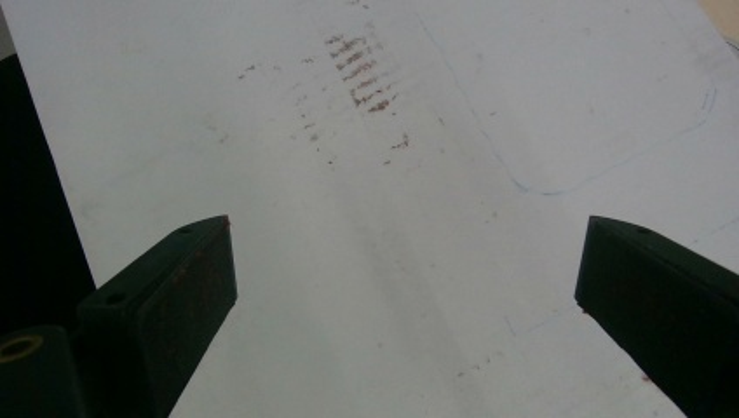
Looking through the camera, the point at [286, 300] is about 26.2 centimeters away.
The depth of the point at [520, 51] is 29.3 centimeters.
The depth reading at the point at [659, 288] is 7.1 centimeters.
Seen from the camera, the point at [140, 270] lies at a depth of 6.8 centimeters.
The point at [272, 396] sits 25.2 centimeters from the camera.
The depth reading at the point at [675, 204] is 27.1 centimeters.
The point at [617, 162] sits 27.7 centimeters from the camera.
